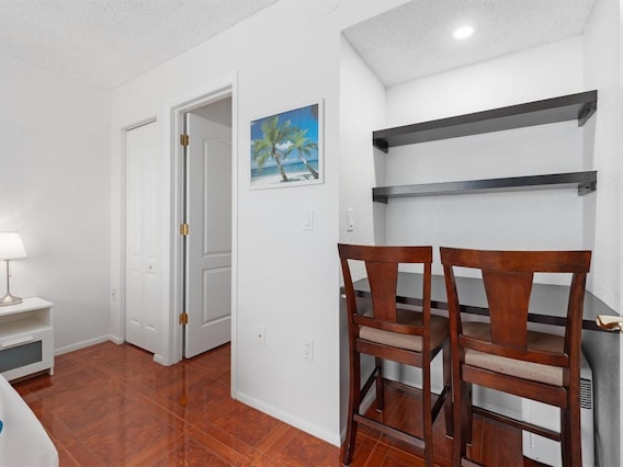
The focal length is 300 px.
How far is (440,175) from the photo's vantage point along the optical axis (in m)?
1.98

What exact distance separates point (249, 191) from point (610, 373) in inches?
76.8

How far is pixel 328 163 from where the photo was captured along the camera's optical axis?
1.63 meters

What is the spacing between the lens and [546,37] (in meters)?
1.62

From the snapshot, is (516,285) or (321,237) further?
(321,237)

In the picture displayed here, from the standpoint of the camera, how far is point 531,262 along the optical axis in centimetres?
96

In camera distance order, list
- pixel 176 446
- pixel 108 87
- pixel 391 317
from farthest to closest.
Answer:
pixel 108 87
pixel 176 446
pixel 391 317

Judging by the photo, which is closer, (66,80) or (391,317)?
(391,317)

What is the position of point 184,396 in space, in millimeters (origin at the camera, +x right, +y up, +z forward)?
(-855, -1103, 2072)

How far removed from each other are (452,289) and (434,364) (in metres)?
1.11

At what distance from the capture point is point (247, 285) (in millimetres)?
1997

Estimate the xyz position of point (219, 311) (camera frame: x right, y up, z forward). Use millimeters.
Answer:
(-858, -738, 2873)

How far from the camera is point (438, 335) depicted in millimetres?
1404

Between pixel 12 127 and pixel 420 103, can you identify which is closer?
pixel 420 103

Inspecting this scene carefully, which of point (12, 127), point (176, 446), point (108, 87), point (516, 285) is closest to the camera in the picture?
point (516, 285)

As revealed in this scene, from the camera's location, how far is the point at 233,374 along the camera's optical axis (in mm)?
2055

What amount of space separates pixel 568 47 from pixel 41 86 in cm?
387

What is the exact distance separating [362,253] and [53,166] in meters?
2.94

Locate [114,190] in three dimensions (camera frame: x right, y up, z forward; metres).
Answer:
(-1.96, 0.43, 3.06)

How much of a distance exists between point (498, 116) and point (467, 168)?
0.40 metres

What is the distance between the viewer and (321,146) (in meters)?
1.64

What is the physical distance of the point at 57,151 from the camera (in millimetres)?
2738

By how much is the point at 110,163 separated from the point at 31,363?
6.06 ft
